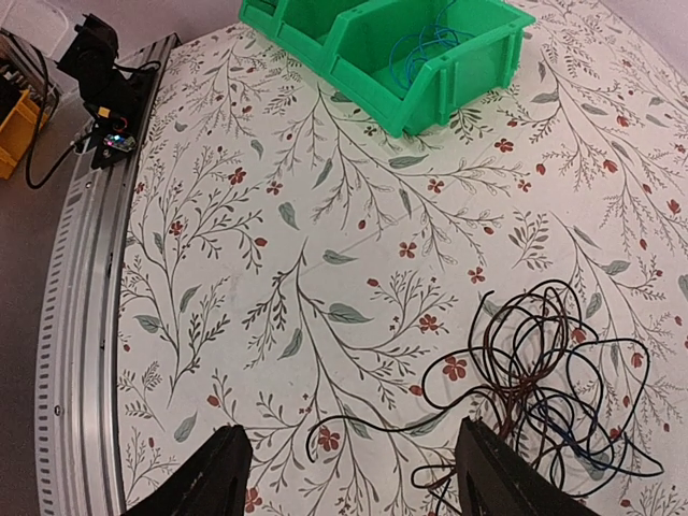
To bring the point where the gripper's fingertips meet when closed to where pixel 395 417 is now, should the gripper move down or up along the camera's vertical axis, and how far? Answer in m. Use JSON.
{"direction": "down", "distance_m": 0.053}

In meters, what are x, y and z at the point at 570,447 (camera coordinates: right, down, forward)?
(0.148, 0.126, 0.187)

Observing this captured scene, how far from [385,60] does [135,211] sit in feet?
1.03

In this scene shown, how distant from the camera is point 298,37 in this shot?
1.166 feet

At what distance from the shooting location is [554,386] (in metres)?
0.21

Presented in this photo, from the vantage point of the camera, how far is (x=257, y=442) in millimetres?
229

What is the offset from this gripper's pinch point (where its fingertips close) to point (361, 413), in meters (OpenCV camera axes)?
(0.009, 0.051, 0.133)

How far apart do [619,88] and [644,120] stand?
5.3 cm

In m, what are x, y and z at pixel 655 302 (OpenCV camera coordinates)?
(0.239, 0.036, 0.211)

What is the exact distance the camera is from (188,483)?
0.207 feet

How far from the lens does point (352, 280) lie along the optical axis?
0.27 meters

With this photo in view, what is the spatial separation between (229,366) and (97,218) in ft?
0.85

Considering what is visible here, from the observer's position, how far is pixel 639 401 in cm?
18.6

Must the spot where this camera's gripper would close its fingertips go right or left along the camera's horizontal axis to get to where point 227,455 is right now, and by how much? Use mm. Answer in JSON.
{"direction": "left", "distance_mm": 33}

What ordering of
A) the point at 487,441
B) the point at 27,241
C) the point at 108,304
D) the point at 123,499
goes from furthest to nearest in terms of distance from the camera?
the point at 27,241 → the point at 108,304 → the point at 123,499 → the point at 487,441

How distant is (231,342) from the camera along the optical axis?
265 millimetres

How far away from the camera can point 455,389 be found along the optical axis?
222 mm

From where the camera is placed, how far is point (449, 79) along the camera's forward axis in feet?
0.87

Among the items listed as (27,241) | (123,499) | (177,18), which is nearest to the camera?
(123,499)

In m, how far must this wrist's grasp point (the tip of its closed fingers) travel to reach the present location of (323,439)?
0.15

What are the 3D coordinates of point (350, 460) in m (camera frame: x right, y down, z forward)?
(0.004, 0.134, 0.214)

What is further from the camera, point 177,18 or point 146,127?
point 177,18

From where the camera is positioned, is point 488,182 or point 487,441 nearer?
point 487,441

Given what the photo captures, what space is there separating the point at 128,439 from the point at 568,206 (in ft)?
1.35

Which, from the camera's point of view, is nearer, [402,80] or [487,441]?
[487,441]

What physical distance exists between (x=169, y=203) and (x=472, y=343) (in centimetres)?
30.7

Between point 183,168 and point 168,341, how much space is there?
0.615 ft
